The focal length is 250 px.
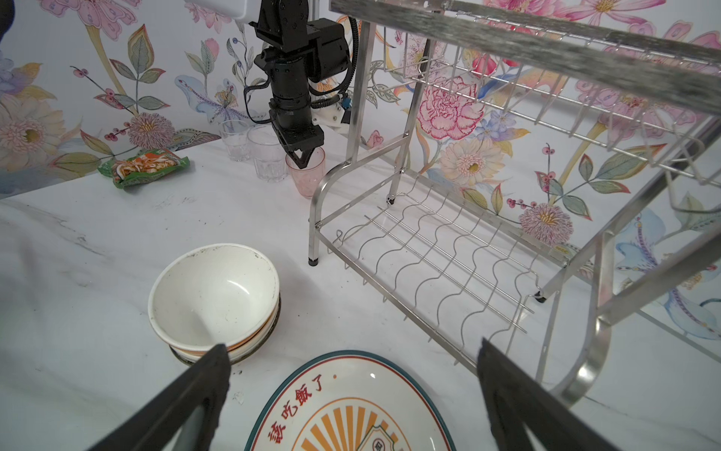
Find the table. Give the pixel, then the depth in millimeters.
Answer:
[116, 254], 384 millimeters

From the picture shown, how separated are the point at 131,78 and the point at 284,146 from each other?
15.00 inches

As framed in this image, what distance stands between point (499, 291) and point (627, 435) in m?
0.192

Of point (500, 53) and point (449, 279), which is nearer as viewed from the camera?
point (500, 53)

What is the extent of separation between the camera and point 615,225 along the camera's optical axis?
12.60 inches

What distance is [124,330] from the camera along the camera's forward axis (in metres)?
0.311

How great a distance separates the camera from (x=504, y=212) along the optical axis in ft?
1.879

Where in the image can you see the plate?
(351,413)

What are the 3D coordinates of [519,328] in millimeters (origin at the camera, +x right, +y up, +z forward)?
(255, -163, 382)

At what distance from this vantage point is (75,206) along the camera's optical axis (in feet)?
1.433

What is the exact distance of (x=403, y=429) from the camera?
26.5 cm

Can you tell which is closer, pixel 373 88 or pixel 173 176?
pixel 173 176

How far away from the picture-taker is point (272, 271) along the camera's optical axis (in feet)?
0.952

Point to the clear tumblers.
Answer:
[269,158]

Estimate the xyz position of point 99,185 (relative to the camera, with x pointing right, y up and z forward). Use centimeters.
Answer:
(-47.8, 4.9, 48.1)

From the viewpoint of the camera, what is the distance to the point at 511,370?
0.077 metres

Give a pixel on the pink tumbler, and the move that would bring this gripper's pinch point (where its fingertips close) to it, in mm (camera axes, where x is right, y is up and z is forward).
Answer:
(308, 177), offset (-84, 118, 415)

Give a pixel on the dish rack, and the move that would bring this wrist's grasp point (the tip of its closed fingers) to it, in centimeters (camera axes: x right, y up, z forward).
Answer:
[429,234], offset (15.7, 1.2, 40.8)

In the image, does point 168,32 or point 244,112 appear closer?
point 168,32

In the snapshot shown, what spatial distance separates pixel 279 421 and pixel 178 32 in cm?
69.0

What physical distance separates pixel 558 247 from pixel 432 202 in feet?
0.876

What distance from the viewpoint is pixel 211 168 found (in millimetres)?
562
